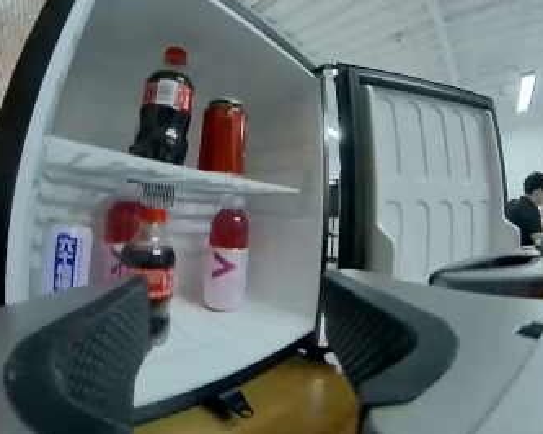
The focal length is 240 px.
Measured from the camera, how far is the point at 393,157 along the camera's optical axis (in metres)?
0.391

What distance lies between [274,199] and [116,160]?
287 millimetres

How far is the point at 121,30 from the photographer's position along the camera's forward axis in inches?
8.18

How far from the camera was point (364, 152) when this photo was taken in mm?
367

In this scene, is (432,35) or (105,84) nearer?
(105,84)

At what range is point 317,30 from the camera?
1.946 m

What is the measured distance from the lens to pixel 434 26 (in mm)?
1831

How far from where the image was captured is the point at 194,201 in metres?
0.437

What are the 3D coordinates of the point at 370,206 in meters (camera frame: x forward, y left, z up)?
(0.367, -0.148, 0.012)

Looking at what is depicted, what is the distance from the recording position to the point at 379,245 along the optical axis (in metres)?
0.354

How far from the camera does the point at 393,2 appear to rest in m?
1.573

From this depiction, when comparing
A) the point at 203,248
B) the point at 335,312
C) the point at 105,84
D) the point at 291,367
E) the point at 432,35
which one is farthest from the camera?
the point at 432,35

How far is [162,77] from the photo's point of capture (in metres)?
0.222

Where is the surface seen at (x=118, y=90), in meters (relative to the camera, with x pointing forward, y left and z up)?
(0.298, 0.236, 0.189)

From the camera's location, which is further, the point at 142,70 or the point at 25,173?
the point at 142,70

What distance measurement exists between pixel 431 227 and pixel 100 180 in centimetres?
53.5

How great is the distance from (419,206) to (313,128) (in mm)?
225

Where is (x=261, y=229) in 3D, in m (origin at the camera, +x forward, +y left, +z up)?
(0.450, 0.017, -0.022)

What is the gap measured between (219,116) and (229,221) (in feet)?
0.543

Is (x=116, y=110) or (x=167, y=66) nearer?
(x=167, y=66)

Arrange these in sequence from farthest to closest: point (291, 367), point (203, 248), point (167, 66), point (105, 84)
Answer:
point (203, 248), point (291, 367), point (105, 84), point (167, 66)

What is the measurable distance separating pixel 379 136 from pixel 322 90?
0.125 meters

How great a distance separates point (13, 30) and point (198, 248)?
147.7cm
